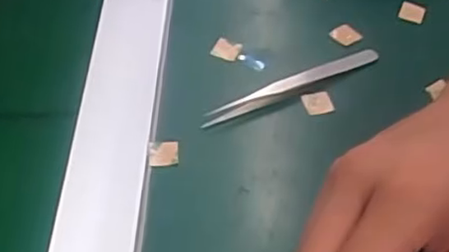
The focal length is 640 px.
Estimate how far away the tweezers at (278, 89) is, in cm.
37.1
